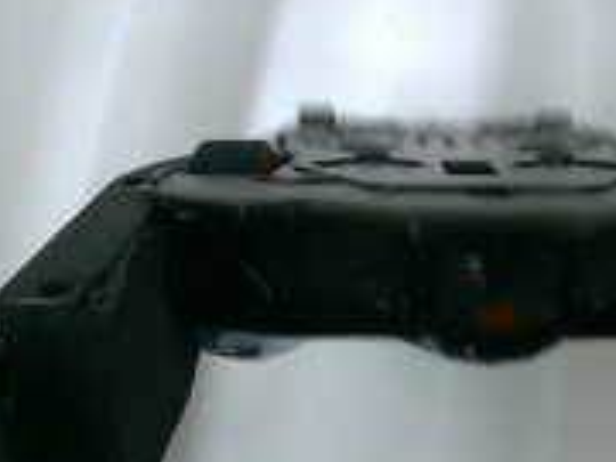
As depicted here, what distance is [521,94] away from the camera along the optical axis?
22.5 centimetres

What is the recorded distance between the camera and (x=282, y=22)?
24.4 centimetres

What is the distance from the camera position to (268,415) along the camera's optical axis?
0.222 m

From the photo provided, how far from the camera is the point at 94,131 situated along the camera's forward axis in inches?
9.66

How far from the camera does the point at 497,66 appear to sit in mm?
228

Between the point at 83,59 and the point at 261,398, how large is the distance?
0.120 meters

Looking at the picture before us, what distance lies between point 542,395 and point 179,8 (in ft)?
0.546

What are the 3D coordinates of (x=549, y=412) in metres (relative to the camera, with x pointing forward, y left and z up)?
(0.206, -0.069, -0.052)

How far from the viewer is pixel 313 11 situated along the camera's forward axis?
0.795 feet

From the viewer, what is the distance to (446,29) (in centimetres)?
23.3

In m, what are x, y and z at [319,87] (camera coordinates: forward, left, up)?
(0.237, -0.005, 0.045)

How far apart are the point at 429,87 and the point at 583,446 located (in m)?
0.117

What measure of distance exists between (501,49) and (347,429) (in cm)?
12.6

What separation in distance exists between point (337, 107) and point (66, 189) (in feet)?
0.285

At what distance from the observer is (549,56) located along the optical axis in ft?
0.739

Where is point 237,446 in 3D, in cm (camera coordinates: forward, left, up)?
(22.3, 2.0, -6.3)

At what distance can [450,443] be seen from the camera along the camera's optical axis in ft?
0.694
